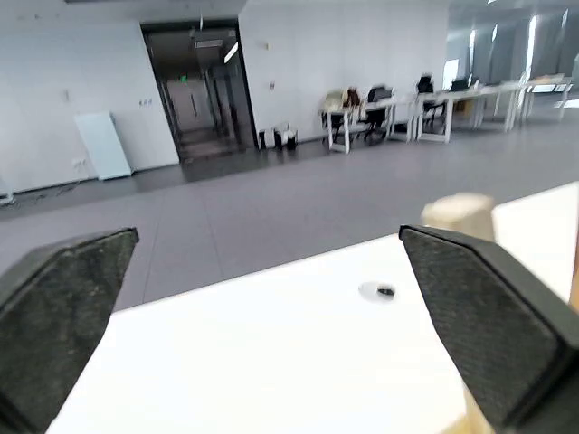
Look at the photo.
Please tell me the depth of the point at (69,267) as seen from the camera.
6.6 cm.
Could you estimate how far the point at (464,364) is from the camera?
6.9 cm.
Is the camera more than 13 cm away from the point at (49,284)?
No.
